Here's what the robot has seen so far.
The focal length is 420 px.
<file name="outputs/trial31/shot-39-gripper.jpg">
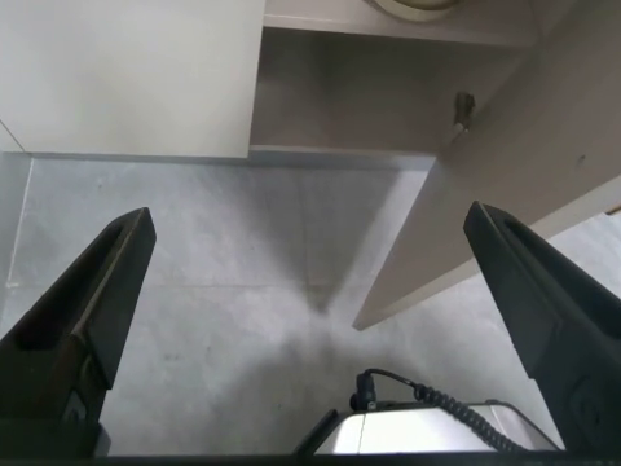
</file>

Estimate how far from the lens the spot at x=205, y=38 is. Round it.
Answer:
49 centimeters
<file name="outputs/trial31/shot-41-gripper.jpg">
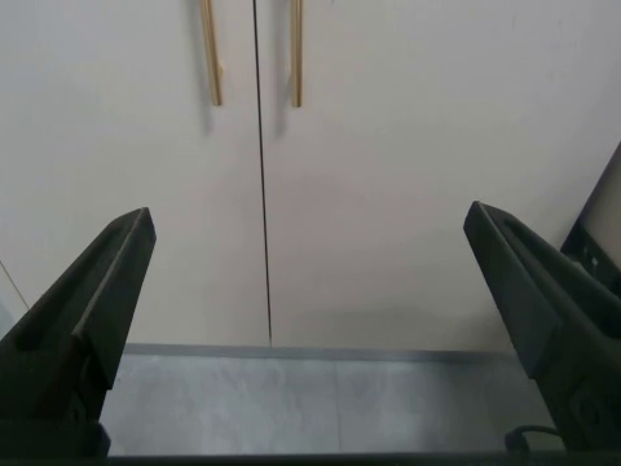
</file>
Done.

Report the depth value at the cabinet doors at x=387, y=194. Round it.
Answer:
50 centimeters
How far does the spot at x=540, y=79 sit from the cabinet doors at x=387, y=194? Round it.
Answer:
19 centimeters
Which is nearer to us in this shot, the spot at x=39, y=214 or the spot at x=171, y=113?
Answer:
the spot at x=171, y=113
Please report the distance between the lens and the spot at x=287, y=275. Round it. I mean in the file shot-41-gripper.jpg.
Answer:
58 centimeters
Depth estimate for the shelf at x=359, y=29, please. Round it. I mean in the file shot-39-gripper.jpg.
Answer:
51 centimeters
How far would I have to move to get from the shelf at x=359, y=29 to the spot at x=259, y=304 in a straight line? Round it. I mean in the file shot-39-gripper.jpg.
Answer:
48 centimeters
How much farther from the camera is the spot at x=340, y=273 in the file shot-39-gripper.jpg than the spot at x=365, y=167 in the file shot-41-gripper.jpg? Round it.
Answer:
36 centimeters
